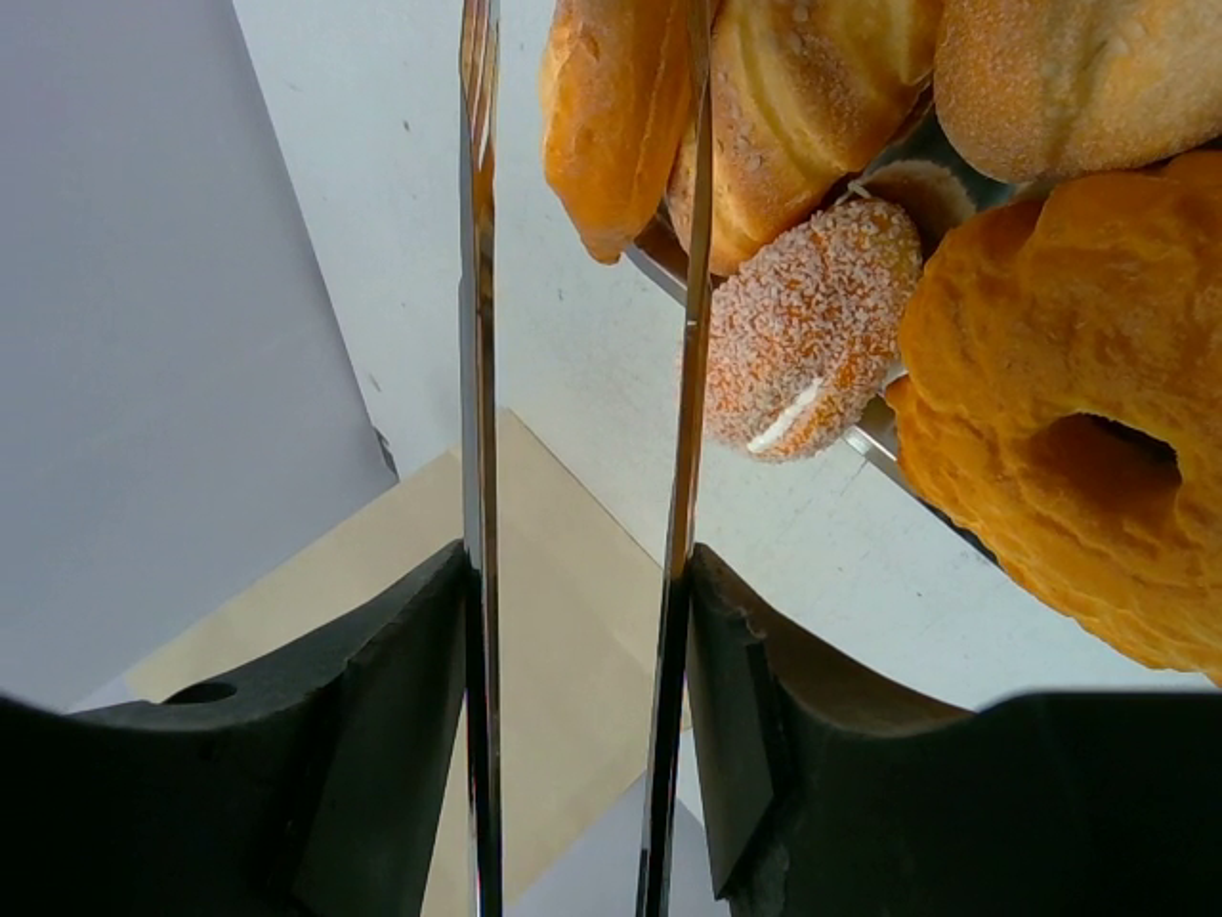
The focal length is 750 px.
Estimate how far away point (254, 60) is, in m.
0.562
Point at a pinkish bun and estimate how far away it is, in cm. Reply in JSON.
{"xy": [812, 325], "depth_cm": 21.6}
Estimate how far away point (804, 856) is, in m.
0.063
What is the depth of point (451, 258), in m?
0.500
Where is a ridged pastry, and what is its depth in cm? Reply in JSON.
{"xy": [802, 96], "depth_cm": 18.4}
